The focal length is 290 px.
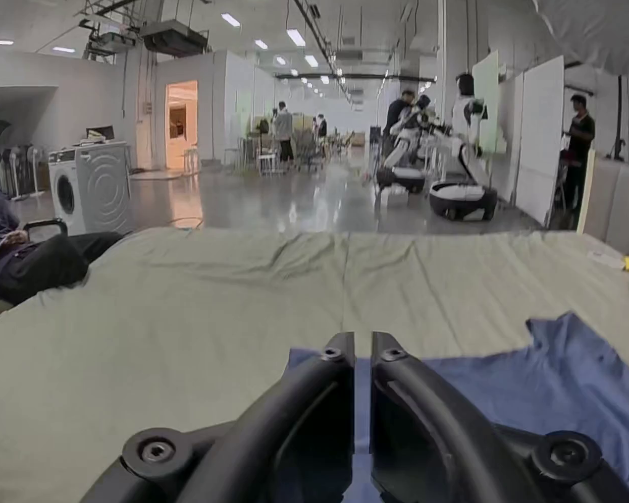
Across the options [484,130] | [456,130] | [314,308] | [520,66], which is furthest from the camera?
[520,66]

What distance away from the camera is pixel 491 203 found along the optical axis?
250.1 centimetres

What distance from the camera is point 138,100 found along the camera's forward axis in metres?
5.545

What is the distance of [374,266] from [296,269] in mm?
215

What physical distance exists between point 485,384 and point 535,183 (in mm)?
3037

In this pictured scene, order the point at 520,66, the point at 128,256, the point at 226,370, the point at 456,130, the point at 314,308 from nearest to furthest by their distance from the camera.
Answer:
the point at 226,370, the point at 314,308, the point at 128,256, the point at 456,130, the point at 520,66

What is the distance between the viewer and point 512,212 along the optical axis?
278.8cm

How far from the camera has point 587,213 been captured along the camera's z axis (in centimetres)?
85.3

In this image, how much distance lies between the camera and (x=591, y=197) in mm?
815

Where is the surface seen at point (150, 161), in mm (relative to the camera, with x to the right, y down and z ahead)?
(-4229, -2077, 6349)

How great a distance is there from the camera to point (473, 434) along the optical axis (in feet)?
0.167

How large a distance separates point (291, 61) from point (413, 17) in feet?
10.932

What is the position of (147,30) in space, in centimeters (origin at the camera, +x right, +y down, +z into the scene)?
(-400.3, -460.3, 442.3)

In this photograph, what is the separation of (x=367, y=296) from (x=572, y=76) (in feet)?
31.882

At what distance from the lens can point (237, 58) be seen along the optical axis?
596.5cm

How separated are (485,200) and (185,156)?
235.77 inches

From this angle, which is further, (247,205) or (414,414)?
(247,205)

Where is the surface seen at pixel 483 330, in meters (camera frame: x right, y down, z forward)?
(0.326, 0.168, 0.492)

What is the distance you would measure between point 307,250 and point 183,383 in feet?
1.859

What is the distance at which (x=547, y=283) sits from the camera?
1.966 ft

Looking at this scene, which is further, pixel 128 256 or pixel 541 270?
pixel 128 256

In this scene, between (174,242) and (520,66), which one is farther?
(520,66)

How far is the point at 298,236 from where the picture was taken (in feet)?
3.291
